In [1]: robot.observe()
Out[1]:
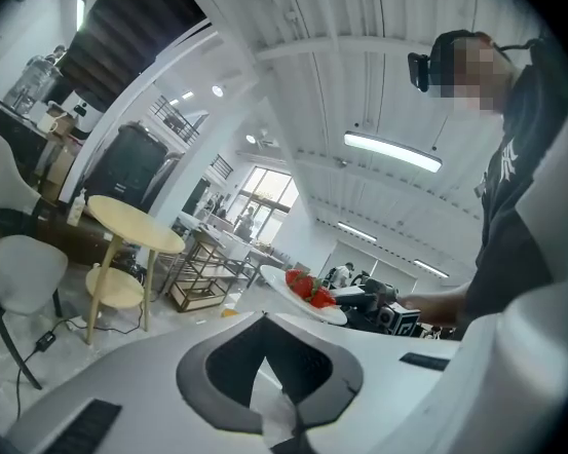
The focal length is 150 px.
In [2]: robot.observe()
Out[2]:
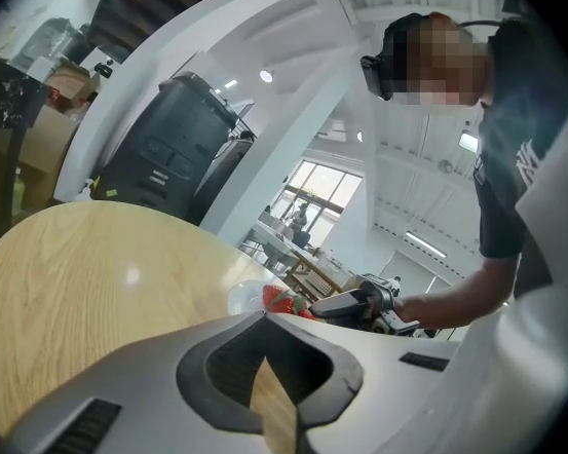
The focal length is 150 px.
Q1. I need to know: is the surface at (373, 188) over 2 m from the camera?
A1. Yes

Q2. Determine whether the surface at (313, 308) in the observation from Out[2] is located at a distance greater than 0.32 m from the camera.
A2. No

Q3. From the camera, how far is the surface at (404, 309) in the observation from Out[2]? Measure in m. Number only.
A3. 0.210

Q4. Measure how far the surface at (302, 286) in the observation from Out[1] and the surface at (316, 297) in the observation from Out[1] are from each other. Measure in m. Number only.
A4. 0.028

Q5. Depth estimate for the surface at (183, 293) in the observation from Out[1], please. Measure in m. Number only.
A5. 1.109

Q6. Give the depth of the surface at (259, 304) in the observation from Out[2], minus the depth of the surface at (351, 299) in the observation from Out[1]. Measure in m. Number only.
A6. -0.057

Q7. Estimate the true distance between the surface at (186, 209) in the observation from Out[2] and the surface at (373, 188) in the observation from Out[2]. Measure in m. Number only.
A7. 3.277

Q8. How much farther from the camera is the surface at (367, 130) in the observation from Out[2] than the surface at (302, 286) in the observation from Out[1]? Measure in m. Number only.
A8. 1.573

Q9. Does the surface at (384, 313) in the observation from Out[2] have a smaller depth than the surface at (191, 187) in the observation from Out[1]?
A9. Yes

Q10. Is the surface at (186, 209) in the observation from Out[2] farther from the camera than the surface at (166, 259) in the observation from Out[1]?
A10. No

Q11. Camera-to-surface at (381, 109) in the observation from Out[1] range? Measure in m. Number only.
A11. 1.352

